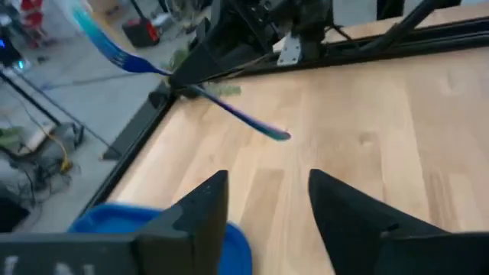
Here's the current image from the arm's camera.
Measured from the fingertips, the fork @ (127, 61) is 147 mm away.
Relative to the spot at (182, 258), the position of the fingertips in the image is higher.
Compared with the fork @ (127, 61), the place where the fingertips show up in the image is lower.
